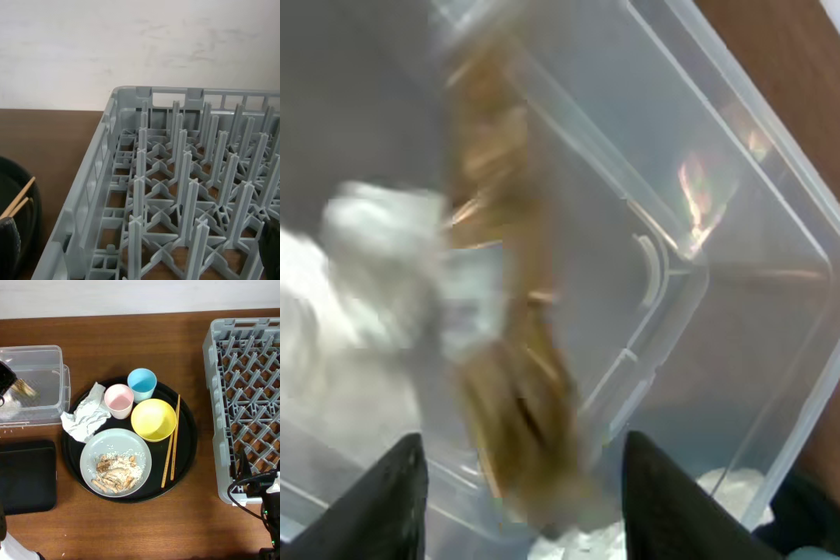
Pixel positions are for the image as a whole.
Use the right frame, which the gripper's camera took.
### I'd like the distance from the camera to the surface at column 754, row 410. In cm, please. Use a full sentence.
Along the camera's viewing axis, the surface at column 754, row 410 is 20.4 cm out.

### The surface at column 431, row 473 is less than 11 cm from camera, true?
No.

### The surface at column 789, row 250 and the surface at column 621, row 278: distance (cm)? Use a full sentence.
The surface at column 789, row 250 and the surface at column 621, row 278 sit about 8.3 cm from each other.

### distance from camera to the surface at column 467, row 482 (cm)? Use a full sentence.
In camera coordinates, the surface at column 467, row 482 has a depth of 24.7 cm.

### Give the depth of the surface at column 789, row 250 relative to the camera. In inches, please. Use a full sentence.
From where the picture was taken, the surface at column 789, row 250 is about 8.9 in away.

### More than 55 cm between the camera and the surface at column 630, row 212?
No.

